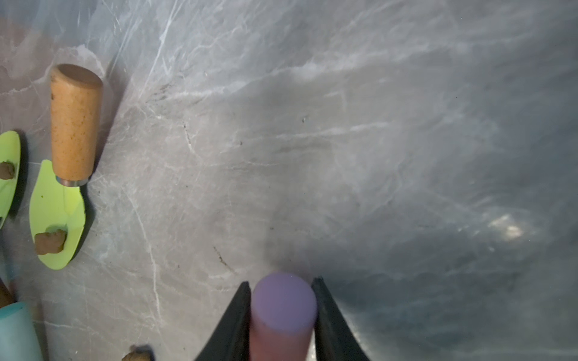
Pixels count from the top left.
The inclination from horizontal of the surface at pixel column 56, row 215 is 9 deg.
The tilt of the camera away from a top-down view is 20 deg.
